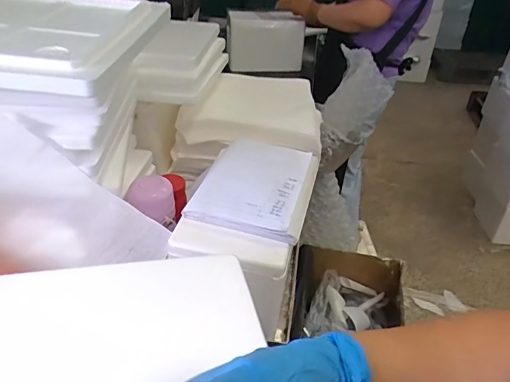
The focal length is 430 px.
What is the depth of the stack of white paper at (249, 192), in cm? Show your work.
Endpoints: (191, 194), (303, 222)
Physical span ≈ 16.7 cm
Span in the image = sqrt((303 - 191)^2 + (222 - 194)^2) = 115 px
Distance from the camera = focal length * physical span / span in the image = 430 * 16.7 / 115 = 62.4 cm
